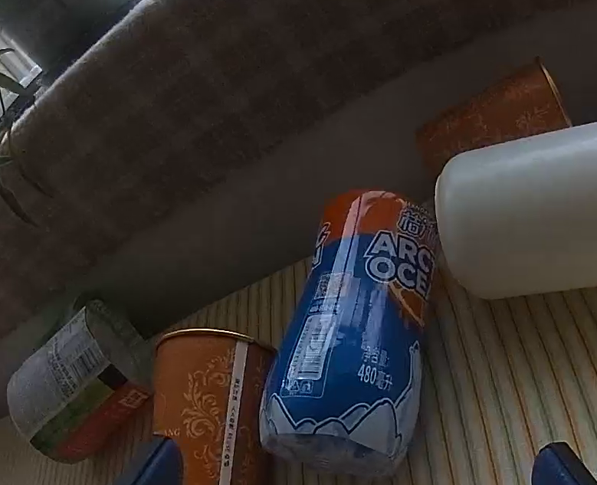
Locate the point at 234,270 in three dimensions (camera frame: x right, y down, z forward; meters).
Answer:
(-0.053, 0.023, 0.389)

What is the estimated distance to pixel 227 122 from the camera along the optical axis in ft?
1.01

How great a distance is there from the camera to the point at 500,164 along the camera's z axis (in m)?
0.18

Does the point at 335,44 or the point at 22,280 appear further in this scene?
the point at 22,280

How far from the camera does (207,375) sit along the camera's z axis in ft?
0.69

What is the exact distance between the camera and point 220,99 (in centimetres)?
29.8

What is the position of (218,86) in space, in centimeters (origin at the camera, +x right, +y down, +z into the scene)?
(-5.3, -10.2, 29.2)

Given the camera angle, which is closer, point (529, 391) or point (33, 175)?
point (529, 391)

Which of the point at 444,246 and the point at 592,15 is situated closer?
the point at 444,246

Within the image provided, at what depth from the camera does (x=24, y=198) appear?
0.33 m

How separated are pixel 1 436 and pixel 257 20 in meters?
0.50

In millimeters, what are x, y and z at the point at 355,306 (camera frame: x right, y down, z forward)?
(23, 26, 189)

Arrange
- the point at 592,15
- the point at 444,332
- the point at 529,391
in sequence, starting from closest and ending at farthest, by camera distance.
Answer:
the point at 529,391 < the point at 444,332 < the point at 592,15

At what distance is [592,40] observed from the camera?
267 millimetres

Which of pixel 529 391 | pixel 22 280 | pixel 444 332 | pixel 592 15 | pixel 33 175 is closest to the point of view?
pixel 529 391

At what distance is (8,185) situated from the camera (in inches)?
12.70

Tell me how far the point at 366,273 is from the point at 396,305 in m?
0.02

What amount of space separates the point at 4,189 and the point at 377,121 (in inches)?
11.41

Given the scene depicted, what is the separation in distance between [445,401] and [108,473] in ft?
0.81

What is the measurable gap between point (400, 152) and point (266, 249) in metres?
0.13

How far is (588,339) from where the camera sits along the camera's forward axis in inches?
7.02

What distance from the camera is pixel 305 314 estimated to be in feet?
0.65

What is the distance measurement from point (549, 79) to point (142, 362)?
1.032 ft
